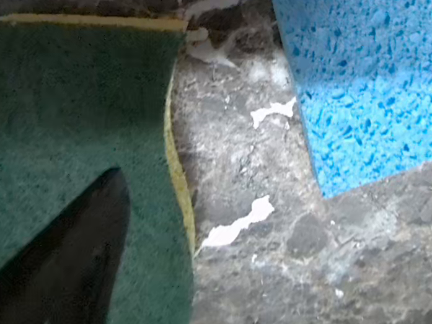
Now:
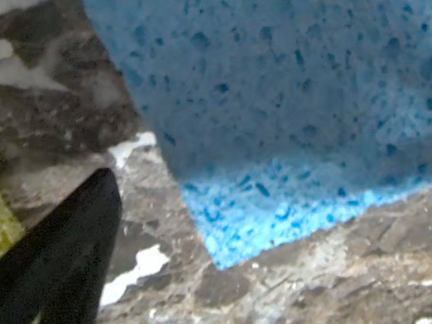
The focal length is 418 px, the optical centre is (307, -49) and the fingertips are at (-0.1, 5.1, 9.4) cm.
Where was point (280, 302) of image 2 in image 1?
[346, 259]
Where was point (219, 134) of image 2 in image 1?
[337, 95]
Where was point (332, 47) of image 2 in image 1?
[408, 44]
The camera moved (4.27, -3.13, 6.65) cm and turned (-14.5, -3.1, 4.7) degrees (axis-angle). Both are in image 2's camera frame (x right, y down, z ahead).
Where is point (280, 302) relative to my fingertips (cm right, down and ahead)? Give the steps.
Match in image 1: (346, 259)
Lens distortion: small
Without the rotation = (346, 259) rotated by (14.5, 3.1, -4.7) degrees = (380, 116)
Disparity in y = 116 - 302 = -186 px
Pixels from centre = 116 - (-49) = 165 px
Depth = (focal length * move down - pixels from centre * move ahead) / disparity = (418 * (-3.13) - 165 * 6.65) / (-186) = (-1308.34 - 1097.25) / (-186) = -2405.59 / (-186) = 12.9 cm
Right of the camera ≈ -0.8 cm
Down from the camera ≈ 10.1 cm
Offset = (right, down, depth) - fingertips = (-0.8, 10.1, 12.9) - (-0.1, 5.1, 9.4) = (-0.7, 5.0, 3.5) cm
If I closed now, would that point be between the fingertips? no
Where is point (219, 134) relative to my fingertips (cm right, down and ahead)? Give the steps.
Match in image 1: (337, 95)
Lens distortion: small
Without the rotation = (337, 95) rotated by (14.5, 3.1, -4.7) degrees = (365, -19)
Disparity in y = -19 - 134 = -153 px
Pixels from centre = -19 - (-49) = 30 px
Depth = (focal length * move down - pixels from centre * move ahead) / disparity = (418 * (-3.13) - 30 * 6.65) / (-153) = (-1308.34 - 199.5) / (-153) = -1507.84 / (-153) = 9.9 cm
Right of the camera ≈ -2.1 cm
Down from the camera ≈ 4.1 cm
Offset = (right, down, depth) - fingertips = (-2.1, 4.1, 9.9) - (-0.1, 5.1, 9.4) = (-2.0, -1.0, 0.5) cm
If I closed now, would that point be between the fingertips? maybe
